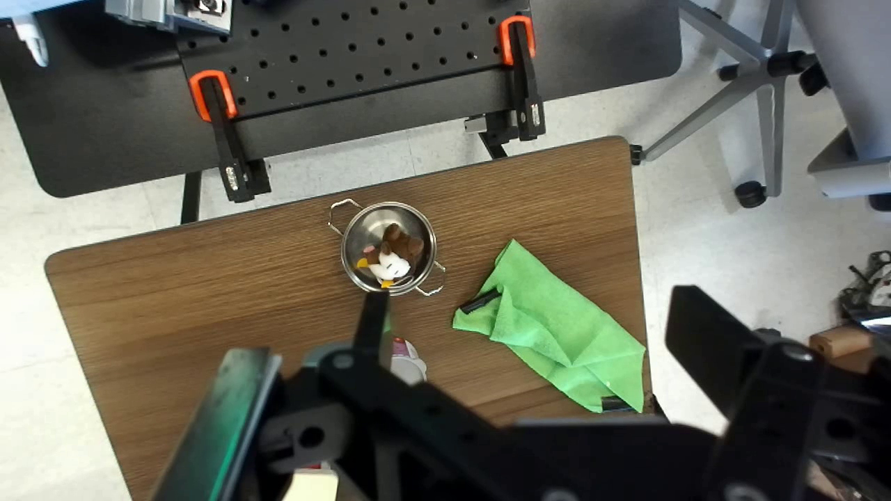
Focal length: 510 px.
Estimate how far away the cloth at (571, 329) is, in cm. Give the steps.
True span ≈ 10.9 cm
Edge pixels: (538, 374), (592, 303)
Apparent span = √((592 − 538)² + (374 − 303)²) = 89 px
Distance from the camera = focal length × true span / apparent span = 510 × 10.9 / 89 = 62.5 cm
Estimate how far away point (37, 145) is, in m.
0.45
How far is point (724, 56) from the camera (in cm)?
137.8
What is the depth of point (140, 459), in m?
0.57
